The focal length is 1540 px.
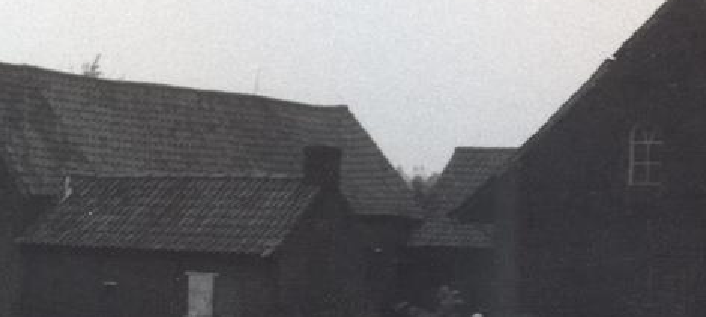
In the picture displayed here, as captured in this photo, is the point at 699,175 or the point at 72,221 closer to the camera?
the point at 699,175

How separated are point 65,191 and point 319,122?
1312 cm

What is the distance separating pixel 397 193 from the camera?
49443 millimetres

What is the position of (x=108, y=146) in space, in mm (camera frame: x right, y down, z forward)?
(-6914, -343, 44698)

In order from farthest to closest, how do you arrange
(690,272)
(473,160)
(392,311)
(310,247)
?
(473,160)
(392,311)
(310,247)
(690,272)

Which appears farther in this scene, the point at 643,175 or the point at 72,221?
the point at 72,221

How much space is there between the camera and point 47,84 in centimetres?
4490

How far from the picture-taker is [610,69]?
106 ft

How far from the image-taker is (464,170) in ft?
173

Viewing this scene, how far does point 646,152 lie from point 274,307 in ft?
32.0

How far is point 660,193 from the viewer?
103ft

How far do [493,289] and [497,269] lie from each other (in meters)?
0.48

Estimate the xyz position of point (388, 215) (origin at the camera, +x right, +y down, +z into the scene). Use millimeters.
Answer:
(1085, 1749, 47248)

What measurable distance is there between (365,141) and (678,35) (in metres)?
22.7

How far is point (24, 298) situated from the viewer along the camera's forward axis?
40165mm

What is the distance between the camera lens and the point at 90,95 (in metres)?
45.9

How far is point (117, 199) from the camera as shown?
4034 centimetres

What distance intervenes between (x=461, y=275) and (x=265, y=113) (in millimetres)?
9188

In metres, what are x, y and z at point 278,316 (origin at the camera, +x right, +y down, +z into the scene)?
(-1.72, 3.68, 36.19)

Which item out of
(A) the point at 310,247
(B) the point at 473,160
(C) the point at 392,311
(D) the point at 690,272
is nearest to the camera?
(D) the point at 690,272

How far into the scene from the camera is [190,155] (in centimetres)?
4707

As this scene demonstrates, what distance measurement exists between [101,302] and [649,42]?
15.3 m

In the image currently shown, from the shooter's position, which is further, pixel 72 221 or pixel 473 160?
pixel 473 160
